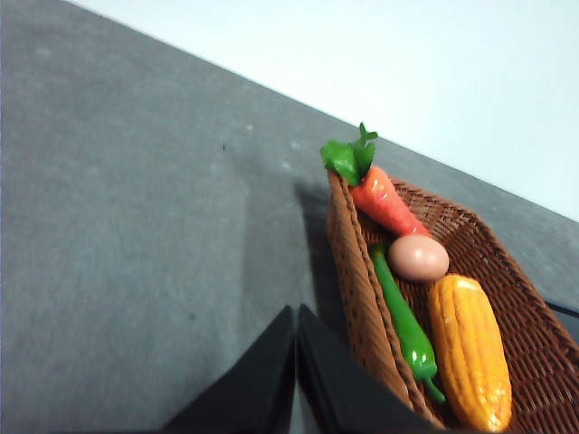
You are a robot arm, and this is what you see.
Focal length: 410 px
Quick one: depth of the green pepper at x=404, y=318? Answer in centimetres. 28.7 centimetres
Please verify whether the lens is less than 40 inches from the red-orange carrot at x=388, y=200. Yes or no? yes
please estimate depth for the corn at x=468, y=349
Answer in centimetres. 27.6 centimetres
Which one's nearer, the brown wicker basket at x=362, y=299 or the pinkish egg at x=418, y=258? the brown wicker basket
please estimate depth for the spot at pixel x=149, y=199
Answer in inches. 13.4 inches
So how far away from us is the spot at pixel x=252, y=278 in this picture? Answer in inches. 12.6 inches
